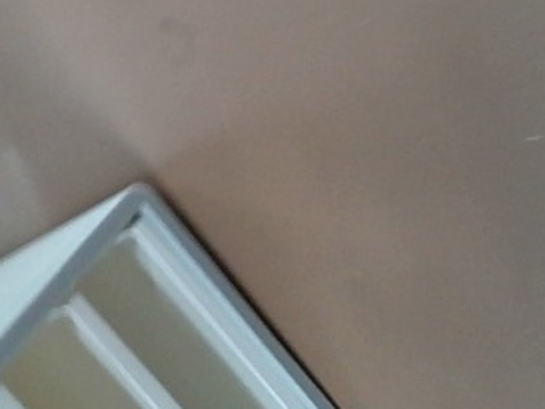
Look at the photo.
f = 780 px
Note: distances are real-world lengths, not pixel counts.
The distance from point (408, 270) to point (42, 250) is 230mm.
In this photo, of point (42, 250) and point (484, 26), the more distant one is point (42, 250).
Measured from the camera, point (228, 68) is 393mm away.
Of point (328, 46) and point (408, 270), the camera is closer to point (328, 46).
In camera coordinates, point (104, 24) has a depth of 411mm.
